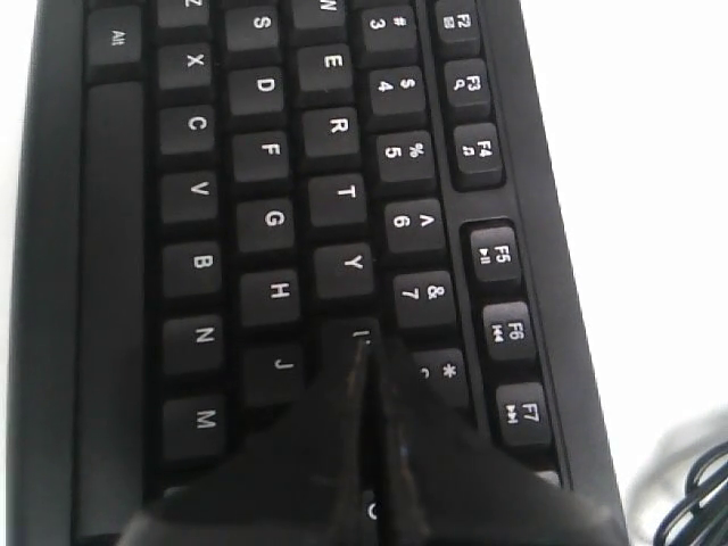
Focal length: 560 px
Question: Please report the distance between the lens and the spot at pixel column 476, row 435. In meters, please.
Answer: approximately 0.077 m

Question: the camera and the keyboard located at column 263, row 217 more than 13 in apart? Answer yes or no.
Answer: no

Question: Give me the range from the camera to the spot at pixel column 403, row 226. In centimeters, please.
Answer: approximately 14.2 cm

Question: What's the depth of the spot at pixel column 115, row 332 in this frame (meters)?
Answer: approximately 0.138 m

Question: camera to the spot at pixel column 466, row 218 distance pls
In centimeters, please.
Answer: approximately 14.6 cm

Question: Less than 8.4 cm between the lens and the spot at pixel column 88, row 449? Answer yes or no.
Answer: no

